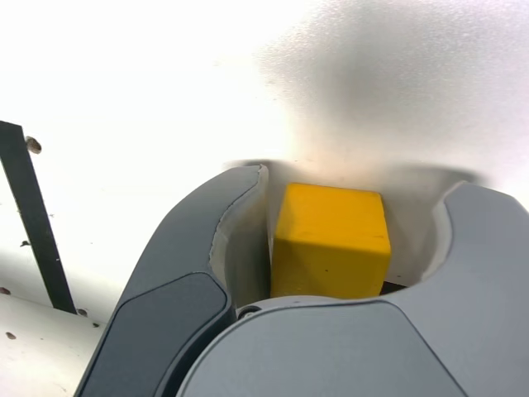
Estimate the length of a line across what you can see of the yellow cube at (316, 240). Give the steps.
Physical span ≈ 3.9 cm
Edges: (274, 239), (388, 243)
Span in pixels = √((388 − 274)² + (243 − 239)²) = 114 px
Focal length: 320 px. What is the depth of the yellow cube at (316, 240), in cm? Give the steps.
Depth = focal length × physical span / span in pixels = 320 × 3.9 / 114 = 10.9 cm
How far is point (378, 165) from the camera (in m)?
0.13
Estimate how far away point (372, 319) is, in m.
0.06
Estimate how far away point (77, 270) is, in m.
0.21
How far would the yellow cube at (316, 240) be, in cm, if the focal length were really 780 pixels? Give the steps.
Depth = focal length × physical span / span in pixels = 780 × 3.9 / 114 = 26.7 cm
